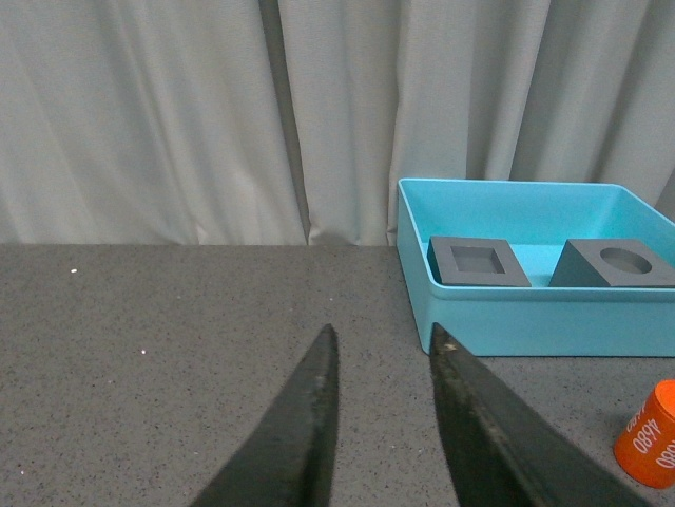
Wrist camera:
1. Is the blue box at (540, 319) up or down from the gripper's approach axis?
down
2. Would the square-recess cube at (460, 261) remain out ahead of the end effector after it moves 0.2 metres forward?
Yes.
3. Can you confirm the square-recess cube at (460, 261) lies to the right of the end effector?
Yes.
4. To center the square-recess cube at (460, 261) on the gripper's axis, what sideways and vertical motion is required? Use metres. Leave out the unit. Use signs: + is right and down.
[0.130, 0.173]
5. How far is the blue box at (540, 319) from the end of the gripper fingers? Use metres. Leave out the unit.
0.370
